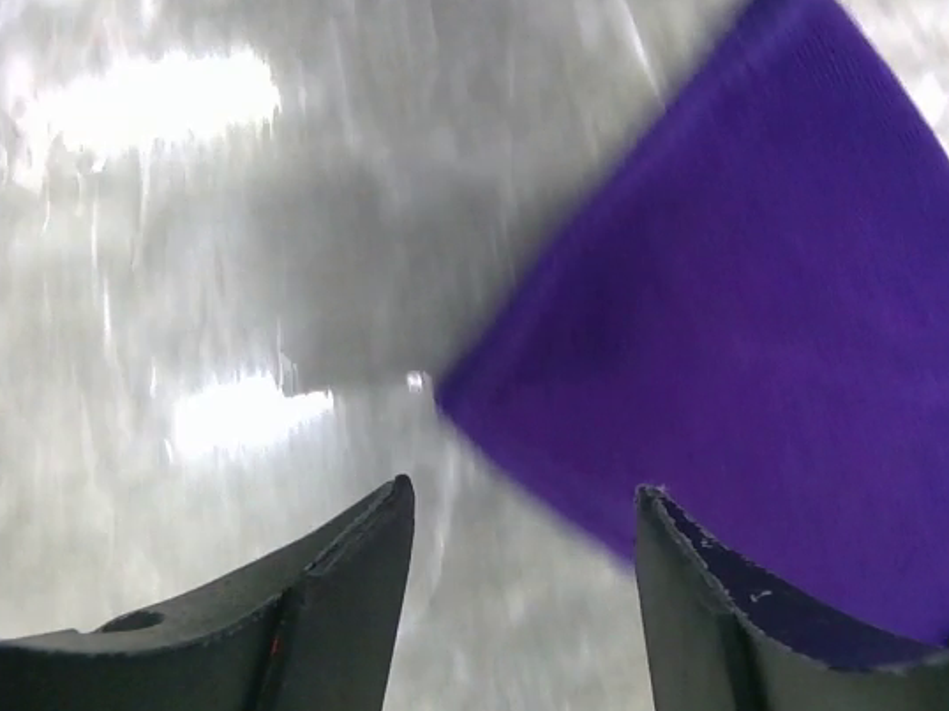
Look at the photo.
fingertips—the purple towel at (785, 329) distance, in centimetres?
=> ~10.6 centimetres
